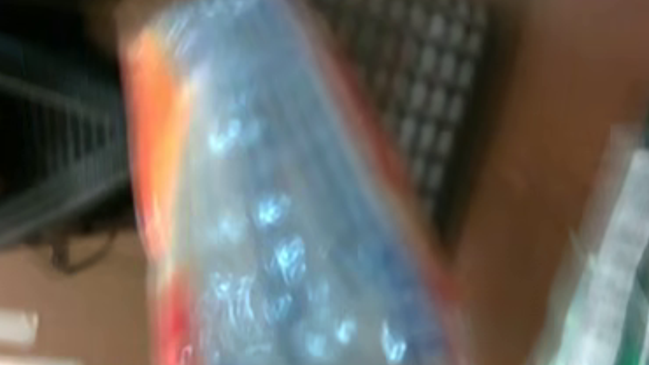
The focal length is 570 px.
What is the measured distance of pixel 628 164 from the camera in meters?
0.347

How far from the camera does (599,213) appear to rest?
1.219 ft

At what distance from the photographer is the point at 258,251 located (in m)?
0.074

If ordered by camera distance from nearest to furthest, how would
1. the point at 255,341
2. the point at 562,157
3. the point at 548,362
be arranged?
the point at 255,341 < the point at 548,362 < the point at 562,157

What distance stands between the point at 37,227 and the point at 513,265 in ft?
1.410

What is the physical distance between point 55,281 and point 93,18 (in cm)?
81.9

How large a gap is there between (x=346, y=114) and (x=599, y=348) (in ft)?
0.995

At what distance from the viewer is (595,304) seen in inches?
13.22

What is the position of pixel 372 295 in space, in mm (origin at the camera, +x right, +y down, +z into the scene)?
(6, 13, 67)

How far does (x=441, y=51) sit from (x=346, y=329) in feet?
1.784

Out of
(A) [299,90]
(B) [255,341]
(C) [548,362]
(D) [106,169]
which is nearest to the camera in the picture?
(B) [255,341]

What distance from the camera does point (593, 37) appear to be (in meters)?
0.474

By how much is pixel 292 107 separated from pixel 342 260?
2.7 cm

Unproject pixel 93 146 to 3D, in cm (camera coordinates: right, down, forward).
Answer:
(-6.1, -0.9, 15.5)

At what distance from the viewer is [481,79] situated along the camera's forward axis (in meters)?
0.592

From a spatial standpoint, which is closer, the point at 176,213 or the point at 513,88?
the point at 176,213

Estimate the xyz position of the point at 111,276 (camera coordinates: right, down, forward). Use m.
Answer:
(-0.349, 0.155, 0.944)

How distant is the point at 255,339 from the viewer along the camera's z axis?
0.067m

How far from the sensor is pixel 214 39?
101mm

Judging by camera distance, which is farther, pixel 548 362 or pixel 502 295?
pixel 502 295

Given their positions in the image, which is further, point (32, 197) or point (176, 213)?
point (32, 197)

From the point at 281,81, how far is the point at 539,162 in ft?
1.516

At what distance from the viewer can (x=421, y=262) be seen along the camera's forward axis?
0.071 m
